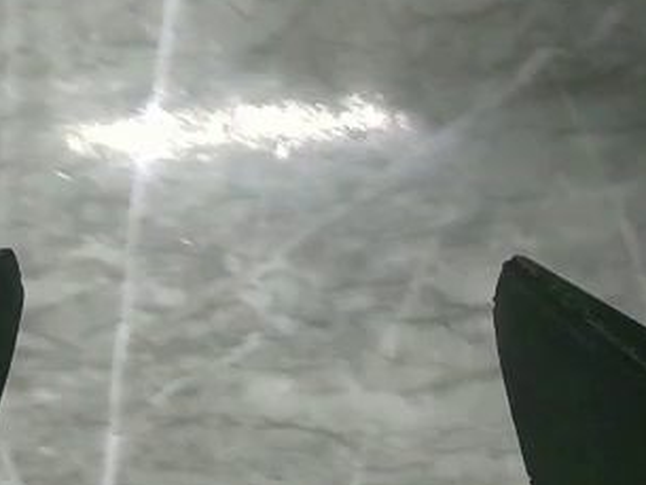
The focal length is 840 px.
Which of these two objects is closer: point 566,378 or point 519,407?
point 566,378

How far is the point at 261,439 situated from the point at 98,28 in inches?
4.89

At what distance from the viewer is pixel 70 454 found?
0.886ft

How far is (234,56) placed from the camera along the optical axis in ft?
0.627

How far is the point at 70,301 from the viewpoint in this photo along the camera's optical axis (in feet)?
0.786

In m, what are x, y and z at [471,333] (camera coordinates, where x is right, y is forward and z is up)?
(0.036, 0.210, -0.022)

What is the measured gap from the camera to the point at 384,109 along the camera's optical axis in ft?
0.618

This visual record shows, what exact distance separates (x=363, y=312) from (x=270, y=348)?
0.030 m

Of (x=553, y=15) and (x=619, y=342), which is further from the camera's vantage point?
(x=553, y=15)

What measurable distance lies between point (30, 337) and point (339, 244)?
4.17 inches

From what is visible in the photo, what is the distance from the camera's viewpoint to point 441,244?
201mm

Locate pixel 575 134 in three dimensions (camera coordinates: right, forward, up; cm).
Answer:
(5.4, 18.0, 2.3)

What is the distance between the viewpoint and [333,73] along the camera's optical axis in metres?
0.187

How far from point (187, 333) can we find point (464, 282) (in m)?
0.079

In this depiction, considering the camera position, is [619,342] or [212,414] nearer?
[619,342]

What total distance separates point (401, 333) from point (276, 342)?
34 mm

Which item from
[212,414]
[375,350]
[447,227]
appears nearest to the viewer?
[447,227]

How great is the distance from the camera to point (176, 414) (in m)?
0.249

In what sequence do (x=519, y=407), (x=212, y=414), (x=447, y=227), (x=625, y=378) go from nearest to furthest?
(x=625, y=378) → (x=519, y=407) → (x=447, y=227) → (x=212, y=414)

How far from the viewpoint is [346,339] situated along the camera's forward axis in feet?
0.724

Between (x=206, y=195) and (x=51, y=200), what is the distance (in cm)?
4.7

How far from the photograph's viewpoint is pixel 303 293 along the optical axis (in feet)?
0.713

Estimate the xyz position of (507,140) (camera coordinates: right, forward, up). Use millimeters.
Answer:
(41, 185, 23)
